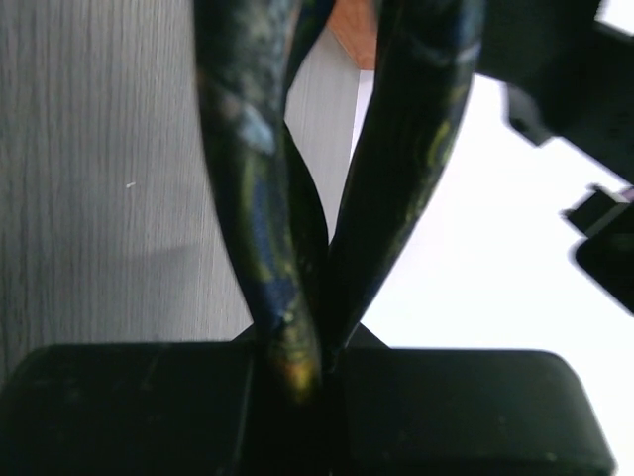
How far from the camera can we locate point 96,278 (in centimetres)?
11.0

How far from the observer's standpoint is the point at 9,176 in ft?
0.265

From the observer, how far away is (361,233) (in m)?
0.066

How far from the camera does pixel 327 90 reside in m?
0.371

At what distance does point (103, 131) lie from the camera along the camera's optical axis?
105 millimetres

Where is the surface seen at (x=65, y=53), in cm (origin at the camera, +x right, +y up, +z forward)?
(-5.9, 4.3, 9.0)

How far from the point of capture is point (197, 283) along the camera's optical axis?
0.560 feet

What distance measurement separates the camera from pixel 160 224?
0.451 ft

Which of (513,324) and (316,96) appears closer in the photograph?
(316,96)

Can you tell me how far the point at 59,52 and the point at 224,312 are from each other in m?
0.143

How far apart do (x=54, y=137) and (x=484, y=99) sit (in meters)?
0.592

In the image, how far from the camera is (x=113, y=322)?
120mm

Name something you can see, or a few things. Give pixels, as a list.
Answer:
- tie (253, 198)

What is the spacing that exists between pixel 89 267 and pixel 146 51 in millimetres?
66

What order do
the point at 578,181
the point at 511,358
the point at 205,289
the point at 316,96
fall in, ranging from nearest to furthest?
1. the point at 511,358
2. the point at 205,289
3. the point at 316,96
4. the point at 578,181

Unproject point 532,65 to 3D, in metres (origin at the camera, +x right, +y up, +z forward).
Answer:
(0.066, 0.053, 0.118)

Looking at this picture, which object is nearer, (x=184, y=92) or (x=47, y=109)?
(x=47, y=109)
